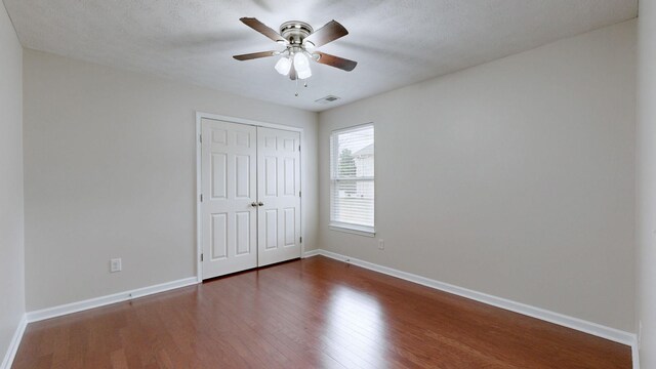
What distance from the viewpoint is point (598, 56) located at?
7.67 ft

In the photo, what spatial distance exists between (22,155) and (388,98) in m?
3.85

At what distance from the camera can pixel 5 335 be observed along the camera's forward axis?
1.98 m

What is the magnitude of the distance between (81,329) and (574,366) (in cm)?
379

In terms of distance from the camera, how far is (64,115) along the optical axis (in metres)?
2.81

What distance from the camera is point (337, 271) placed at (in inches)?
161

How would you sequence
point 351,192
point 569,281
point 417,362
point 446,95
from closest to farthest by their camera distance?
point 417,362 → point 569,281 → point 446,95 → point 351,192

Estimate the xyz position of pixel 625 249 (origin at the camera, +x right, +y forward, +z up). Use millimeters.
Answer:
(2274, 2246, -497)

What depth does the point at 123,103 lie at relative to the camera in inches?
123

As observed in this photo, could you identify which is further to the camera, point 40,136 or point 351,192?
point 351,192

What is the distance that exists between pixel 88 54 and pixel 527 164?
13.9ft

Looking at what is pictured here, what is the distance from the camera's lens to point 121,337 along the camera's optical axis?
2369 mm

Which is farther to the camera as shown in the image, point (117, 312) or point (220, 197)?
point (220, 197)

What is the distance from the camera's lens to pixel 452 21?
2229mm

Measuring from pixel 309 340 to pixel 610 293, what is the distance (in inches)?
94.2

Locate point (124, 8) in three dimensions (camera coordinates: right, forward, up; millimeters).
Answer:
(-1417, 2049, 1225)

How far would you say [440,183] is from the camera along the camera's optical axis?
11.2 feet

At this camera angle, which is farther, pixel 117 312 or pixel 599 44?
pixel 117 312

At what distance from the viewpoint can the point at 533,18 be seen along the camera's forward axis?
7.21 ft

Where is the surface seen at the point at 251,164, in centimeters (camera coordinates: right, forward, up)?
(-108, 417, 28)

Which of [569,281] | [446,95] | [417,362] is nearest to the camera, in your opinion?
[417,362]

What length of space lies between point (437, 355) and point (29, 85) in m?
4.10

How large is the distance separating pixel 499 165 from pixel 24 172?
441 centimetres
